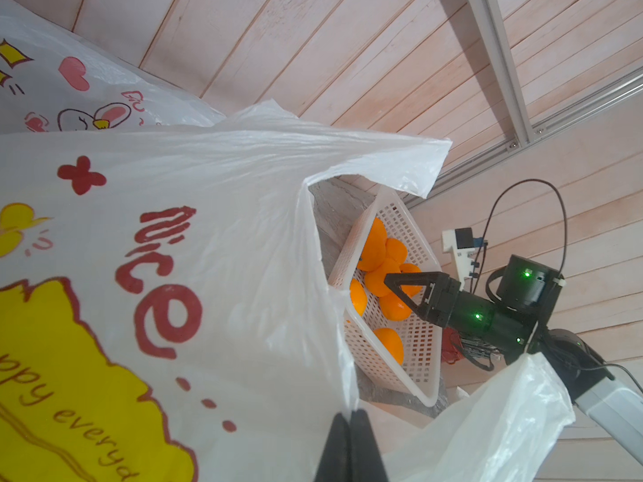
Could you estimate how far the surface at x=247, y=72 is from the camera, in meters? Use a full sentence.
Along the camera's viewing axis, the surface at x=247, y=72 is 0.450 meters out.

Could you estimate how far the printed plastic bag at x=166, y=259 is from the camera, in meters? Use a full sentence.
Along the camera's viewing axis, the printed plastic bag at x=166, y=259 is 0.155 meters out.

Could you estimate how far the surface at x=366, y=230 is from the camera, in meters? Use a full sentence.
Along the camera's viewing axis, the surface at x=366, y=230 is 0.473 meters out.

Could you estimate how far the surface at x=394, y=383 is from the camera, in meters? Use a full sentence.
Along the camera's viewing axis, the surface at x=394, y=383 is 0.442 meters out.

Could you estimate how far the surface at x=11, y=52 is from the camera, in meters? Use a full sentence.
Along the camera's viewing axis, the surface at x=11, y=52 is 0.300 meters out.

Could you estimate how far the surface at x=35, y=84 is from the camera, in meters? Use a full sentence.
Along the camera's viewing axis, the surface at x=35, y=84 is 0.304 meters out.

